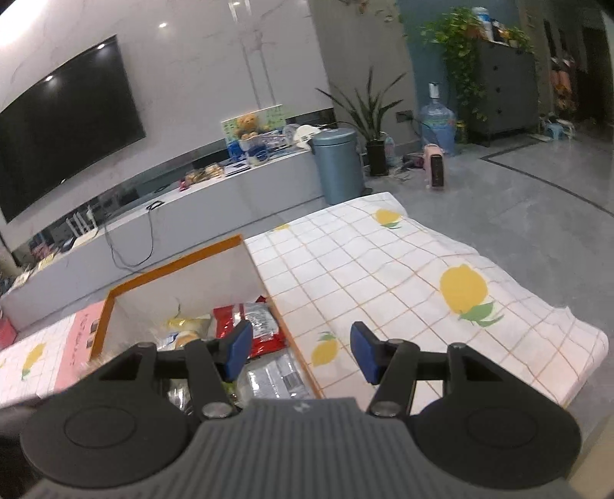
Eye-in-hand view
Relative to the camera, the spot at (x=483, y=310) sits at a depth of 0.297 meters.
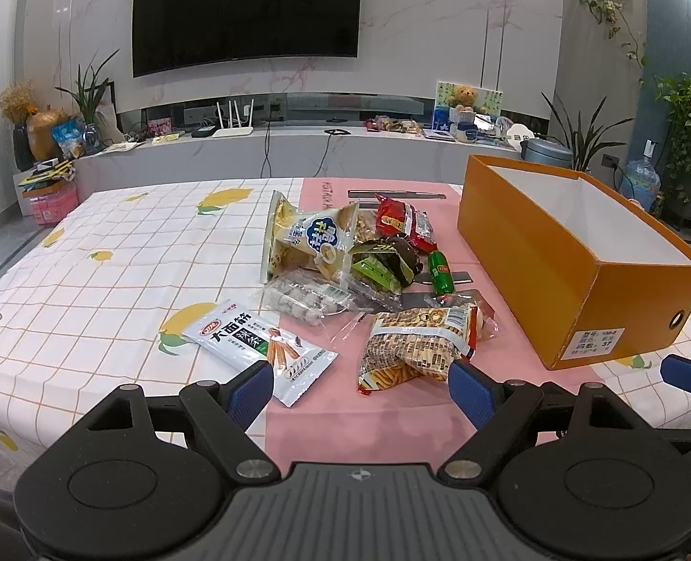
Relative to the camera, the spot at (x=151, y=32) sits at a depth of 1.283 meters.
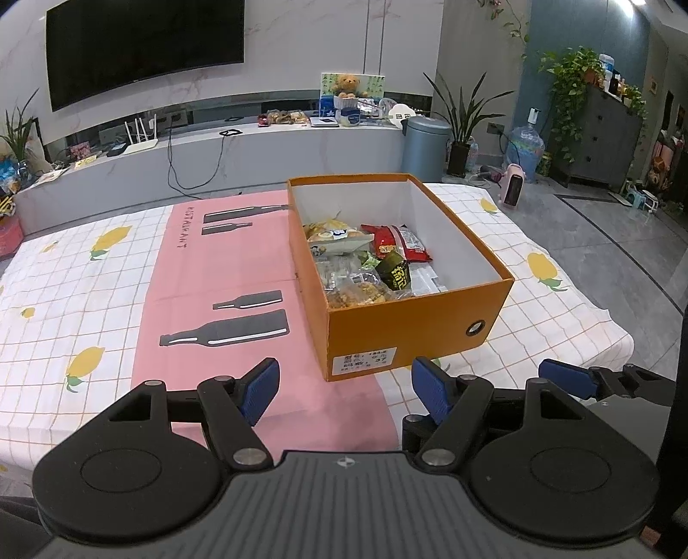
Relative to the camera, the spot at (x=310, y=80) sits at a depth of 1.516 meters.
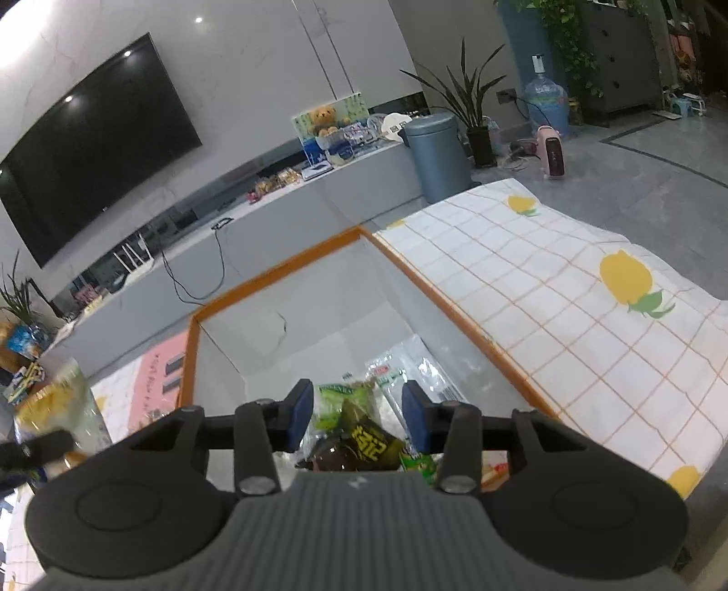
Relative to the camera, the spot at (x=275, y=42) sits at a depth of 1.221 meters.
